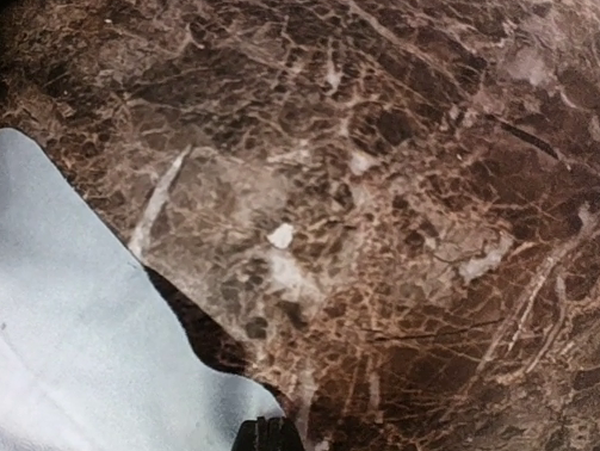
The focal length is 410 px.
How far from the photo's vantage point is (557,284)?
8.9 centimetres

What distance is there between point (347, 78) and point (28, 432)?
5.70 inches

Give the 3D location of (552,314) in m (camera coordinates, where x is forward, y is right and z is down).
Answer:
(0.089, 0.065, 0.022)

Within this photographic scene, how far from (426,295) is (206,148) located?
62 mm

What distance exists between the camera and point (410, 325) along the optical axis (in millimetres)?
92

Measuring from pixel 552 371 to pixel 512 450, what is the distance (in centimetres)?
2.4

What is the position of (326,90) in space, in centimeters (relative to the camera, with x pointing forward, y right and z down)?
(9.2, 0.6, -3.2)

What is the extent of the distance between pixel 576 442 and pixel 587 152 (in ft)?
0.27

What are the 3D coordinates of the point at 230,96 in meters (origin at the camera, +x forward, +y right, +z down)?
(0.094, -0.016, -0.031)

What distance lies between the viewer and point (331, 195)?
93 mm

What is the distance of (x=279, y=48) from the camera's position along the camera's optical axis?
0.09 meters

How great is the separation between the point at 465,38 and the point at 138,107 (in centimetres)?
8.4

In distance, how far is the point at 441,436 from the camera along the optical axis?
9.2 centimetres

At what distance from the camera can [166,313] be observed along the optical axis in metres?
0.10

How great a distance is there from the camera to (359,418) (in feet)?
0.31

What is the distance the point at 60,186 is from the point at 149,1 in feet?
0.19

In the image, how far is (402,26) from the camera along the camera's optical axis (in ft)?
0.30

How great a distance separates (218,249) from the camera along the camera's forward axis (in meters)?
0.10
